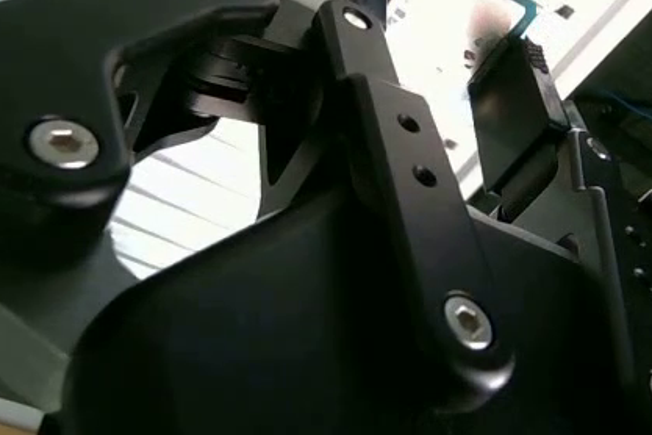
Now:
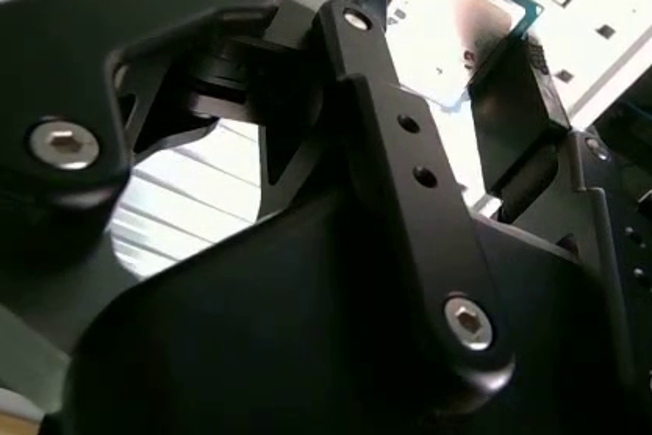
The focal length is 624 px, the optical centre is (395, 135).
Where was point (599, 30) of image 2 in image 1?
[559, 10]
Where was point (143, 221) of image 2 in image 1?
hidden
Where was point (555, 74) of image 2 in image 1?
hidden
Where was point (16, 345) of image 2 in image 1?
on the gripper
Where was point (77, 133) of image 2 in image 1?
on the gripper
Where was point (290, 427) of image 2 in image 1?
on the gripper
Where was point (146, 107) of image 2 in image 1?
on the gripper
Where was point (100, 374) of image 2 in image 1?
on the gripper
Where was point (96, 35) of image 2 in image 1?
on the gripper
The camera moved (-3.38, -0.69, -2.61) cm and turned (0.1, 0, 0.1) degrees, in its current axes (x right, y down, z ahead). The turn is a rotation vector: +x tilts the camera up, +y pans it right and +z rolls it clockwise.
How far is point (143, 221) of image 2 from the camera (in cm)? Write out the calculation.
Match in image 1: hidden, so can't triangulate
Depth ≈ 50.1 cm
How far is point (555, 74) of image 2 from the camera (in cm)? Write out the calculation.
Match in image 1: hidden, so can't triangulate
Depth ≈ 41.9 cm
